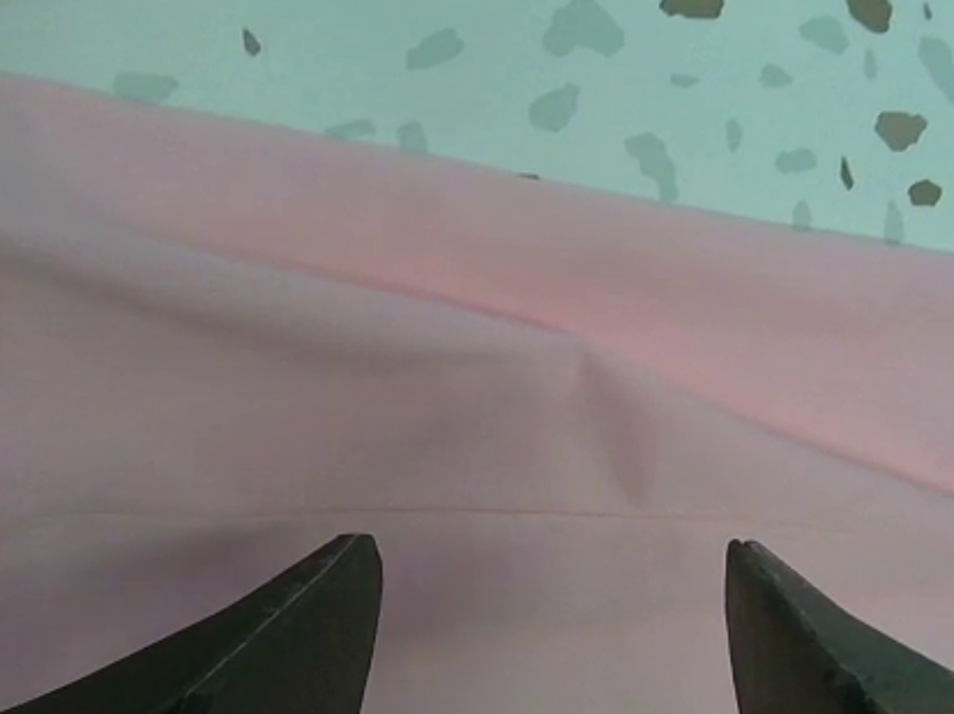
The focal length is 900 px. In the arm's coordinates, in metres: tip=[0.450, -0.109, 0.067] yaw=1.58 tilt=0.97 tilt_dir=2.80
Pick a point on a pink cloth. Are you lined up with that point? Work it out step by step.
Pink cloth: pixel (167, 346)
Going straight down, the gripper lands at: (462, 536)
Gap right in the picture ≈ -0.057 m
Gap up in the picture ≈ 0.037 m
Picture right, in the arm's axes = (cos(yaw), sin(yaw)) = (cos(1.58), sin(1.58)) = (-0.009, 1.000)
Picture up, in the arm's axes = (-sin(yaw), cos(yaw)) = (-1.000, -0.009)
Move = gap right * picture right + gap up * picture up = -0.057 * (-0.009, 1.000) + 0.037 * (-1.000, -0.009) = (-0.036, -0.057) m
New position = tip + move = (0.450, -0.109) + (-0.036, -0.057) = (0.414, -0.166) m
Distance to move = sqrt((-0.036)^2 + (-0.057)^2) = 0.067 m
Lined up (within 0.02 m)? 0.067 >= 0.02, so no
